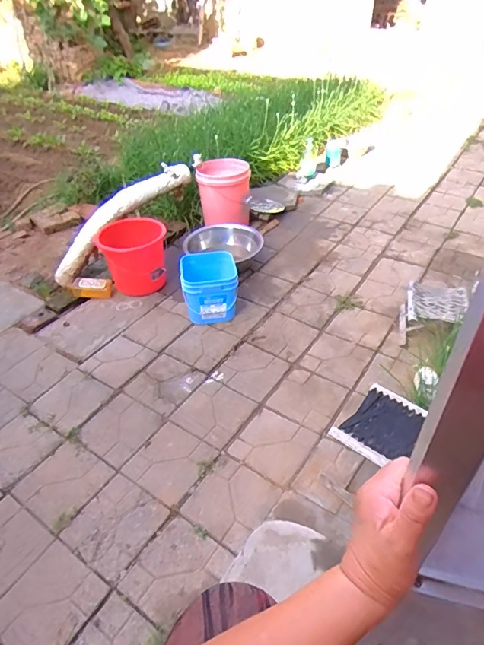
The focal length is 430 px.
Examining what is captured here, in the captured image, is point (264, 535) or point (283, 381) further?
point (283, 381)

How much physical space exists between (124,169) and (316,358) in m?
1.796

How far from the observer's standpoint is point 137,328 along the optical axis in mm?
1774

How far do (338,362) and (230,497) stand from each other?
65.3 cm

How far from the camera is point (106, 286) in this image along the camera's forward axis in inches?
75.45

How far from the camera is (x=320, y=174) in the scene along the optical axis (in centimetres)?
261.9

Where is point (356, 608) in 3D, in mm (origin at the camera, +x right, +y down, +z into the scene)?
(92, 229, 343)

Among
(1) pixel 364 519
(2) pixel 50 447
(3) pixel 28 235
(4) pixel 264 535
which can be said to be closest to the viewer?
(1) pixel 364 519

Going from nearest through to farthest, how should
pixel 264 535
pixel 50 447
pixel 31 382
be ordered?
1. pixel 264 535
2. pixel 50 447
3. pixel 31 382

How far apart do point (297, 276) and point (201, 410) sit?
2.745ft

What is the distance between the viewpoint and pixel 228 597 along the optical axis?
0.433 m

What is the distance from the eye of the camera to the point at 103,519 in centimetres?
120.9

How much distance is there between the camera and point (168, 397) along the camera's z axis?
1.526 m

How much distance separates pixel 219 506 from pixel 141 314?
0.914 m

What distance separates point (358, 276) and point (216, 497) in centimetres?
120.7

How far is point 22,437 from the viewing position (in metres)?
1.407

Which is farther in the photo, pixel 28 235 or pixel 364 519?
pixel 28 235

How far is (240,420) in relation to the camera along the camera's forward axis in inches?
56.76

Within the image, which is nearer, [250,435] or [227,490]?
[227,490]

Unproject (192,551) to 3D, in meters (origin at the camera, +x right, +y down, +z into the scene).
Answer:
(-0.131, 0.602, 1.124)

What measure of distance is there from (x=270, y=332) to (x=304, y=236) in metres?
0.724

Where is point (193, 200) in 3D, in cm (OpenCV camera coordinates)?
(-24.8, -62.7, 219.3)

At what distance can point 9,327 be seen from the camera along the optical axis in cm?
178.5
